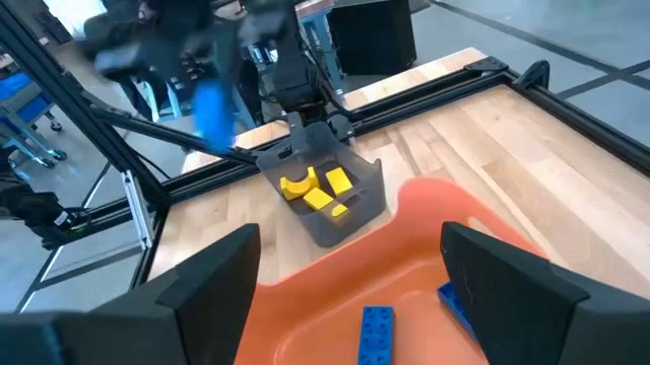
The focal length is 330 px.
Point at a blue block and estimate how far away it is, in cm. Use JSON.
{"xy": [378, 323], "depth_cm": 34.9}
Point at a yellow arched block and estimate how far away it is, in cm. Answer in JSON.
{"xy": [295, 189], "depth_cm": 55.0}
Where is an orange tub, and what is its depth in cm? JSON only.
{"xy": [384, 270], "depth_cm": 39.5}
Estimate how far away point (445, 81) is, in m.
0.652
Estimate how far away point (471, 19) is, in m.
2.922
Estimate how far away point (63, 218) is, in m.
0.686
